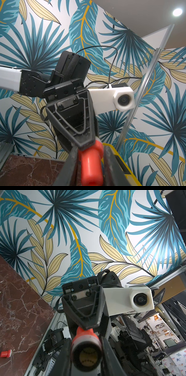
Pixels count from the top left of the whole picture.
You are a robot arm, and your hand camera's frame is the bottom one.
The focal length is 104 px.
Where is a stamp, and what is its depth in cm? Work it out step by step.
Location: (86, 344)
Opposite edges: (71, 347), (102, 352)
Apparent size = √((102 − 71)² + (352 − 347)²) = 31 px
True size ≈ 2.3 cm
Distance from the camera = focal length × true size / apparent size = 104 × 2.3 / 31 = 7.7 cm
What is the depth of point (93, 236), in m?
0.653
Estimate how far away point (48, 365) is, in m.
0.536
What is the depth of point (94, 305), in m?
0.117
